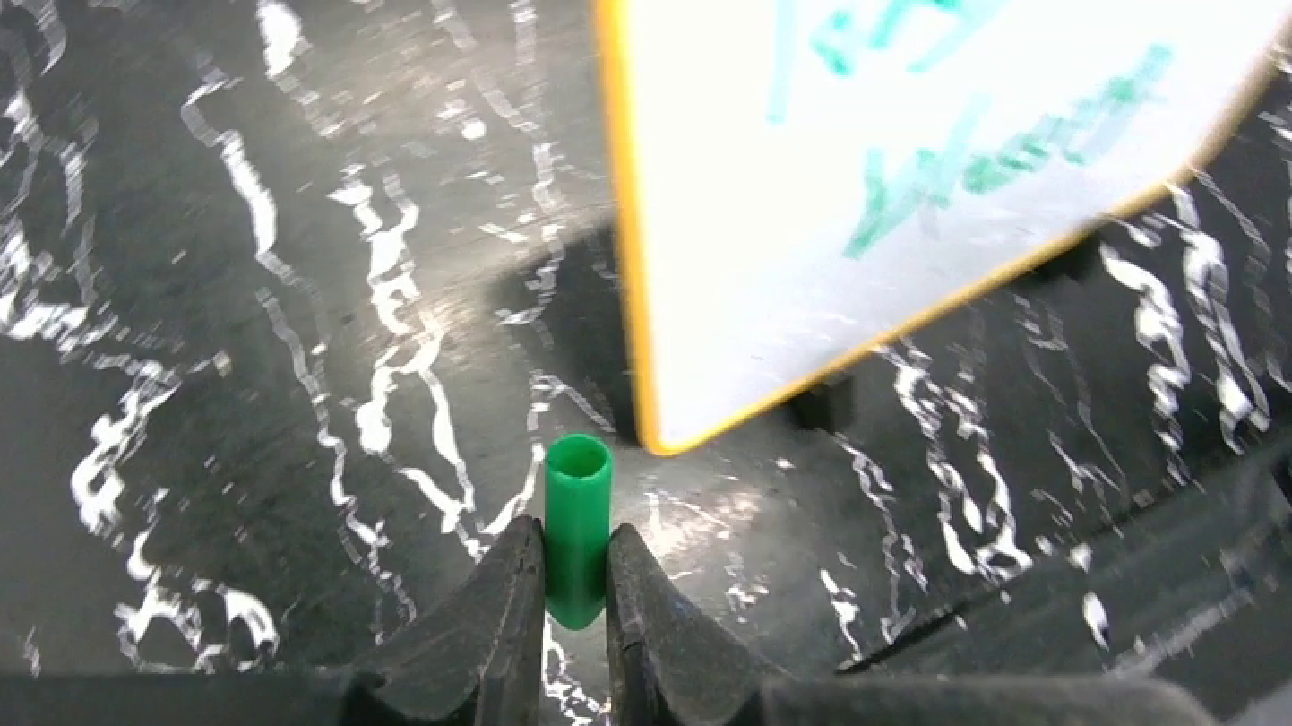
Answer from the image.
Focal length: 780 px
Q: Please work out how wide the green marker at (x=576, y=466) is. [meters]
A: 0.010 meters
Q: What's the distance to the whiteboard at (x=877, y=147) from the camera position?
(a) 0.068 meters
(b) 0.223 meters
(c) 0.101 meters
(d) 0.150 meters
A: (b) 0.223 meters
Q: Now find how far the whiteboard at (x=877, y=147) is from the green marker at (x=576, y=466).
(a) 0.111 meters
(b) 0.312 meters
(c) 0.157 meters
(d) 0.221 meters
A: (c) 0.157 meters
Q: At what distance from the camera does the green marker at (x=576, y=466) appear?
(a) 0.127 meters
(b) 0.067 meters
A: (a) 0.127 meters
